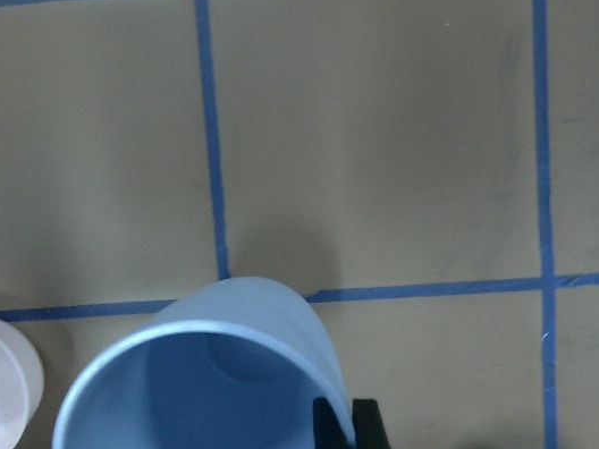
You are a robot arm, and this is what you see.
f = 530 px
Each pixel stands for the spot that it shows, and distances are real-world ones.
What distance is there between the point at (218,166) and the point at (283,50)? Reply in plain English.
The distance is about 9.5 cm.
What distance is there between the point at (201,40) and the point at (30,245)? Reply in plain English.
The distance is about 20.2 cm.
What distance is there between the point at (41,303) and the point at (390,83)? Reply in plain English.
The distance is about 31.3 cm.
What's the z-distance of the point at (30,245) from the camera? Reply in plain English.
40.5 cm or so.
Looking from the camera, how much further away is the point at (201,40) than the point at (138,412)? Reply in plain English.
20.2 cm.
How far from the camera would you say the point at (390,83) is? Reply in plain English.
38.2 cm, roughly.
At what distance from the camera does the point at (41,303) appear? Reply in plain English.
40.9 cm.
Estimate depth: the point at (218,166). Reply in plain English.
Maybe 39.3 cm.
